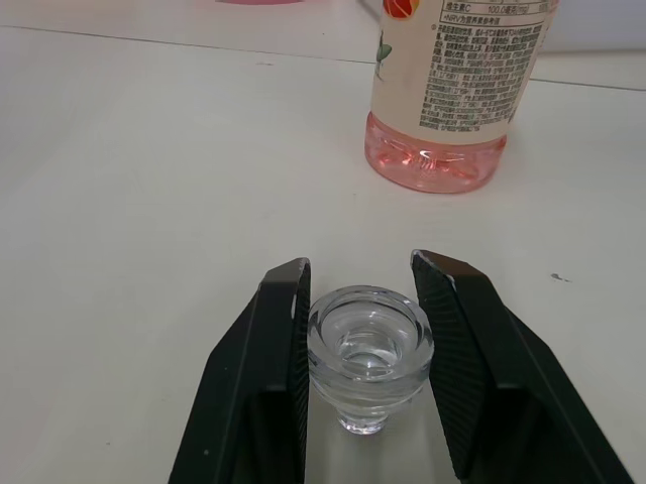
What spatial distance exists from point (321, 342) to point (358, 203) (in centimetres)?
8.5

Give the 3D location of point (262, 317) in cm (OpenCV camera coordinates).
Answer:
(-1.1, 1.4, 7.1)

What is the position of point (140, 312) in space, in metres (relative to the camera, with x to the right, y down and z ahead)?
(-0.053, 0.021, 0.115)

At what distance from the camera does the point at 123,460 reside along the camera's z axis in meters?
0.086

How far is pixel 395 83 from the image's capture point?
0.144 meters

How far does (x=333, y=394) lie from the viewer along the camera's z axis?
0.082 meters

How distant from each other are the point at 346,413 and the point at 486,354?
0.040m

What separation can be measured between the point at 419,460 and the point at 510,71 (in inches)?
5.10

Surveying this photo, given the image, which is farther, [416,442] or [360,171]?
[360,171]

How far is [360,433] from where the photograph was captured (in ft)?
0.304

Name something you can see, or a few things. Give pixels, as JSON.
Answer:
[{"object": "glass stopper", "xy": [369, 356]}]

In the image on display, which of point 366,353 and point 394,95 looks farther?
point 394,95

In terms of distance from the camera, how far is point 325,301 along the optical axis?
0.093m

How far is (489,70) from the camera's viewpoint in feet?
0.451

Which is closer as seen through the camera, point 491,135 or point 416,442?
point 416,442

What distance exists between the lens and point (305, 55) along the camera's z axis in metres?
0.274

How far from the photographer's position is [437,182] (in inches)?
6.54
